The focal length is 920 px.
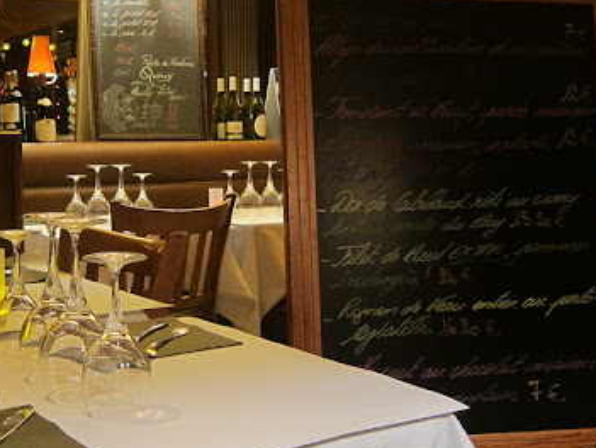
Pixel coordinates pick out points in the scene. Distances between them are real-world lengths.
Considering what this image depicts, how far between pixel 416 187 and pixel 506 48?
0.35 metres

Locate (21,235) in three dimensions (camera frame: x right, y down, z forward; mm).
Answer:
(-452, 18, 1479)

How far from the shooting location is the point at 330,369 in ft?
4.32

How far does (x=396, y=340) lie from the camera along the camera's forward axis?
5.99 ft

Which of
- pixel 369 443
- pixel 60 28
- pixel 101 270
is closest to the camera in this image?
pixel 369 443

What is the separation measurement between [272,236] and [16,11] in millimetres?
7859

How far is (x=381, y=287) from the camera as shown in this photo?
5.98ft

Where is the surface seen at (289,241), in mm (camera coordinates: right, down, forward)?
(-17, 33, 1740)

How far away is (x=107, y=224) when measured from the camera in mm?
3827

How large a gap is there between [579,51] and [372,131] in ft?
1.65

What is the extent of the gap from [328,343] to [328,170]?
0.33 meters

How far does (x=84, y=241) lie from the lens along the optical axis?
101 inches

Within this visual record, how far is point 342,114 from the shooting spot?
1807 mm

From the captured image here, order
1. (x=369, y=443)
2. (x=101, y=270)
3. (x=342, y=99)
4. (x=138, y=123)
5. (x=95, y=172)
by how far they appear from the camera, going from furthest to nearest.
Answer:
1. (x=138, y=123)
2. (x=95, y=172)
3. (x=101, y=270)
4. (x=342, y=99)
5. (x=369, y=443)

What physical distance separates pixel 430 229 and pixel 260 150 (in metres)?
3.36

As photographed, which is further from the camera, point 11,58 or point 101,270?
point 11,58

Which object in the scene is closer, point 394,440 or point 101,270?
point 394,440

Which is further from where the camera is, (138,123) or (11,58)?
(11,58)

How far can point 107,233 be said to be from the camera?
2.45 m

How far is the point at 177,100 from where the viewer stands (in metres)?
5.16

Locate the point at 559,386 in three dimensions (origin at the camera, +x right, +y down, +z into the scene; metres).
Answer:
(0.52, 0.32, 1.91)

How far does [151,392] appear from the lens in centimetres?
119

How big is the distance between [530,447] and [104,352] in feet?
3.48
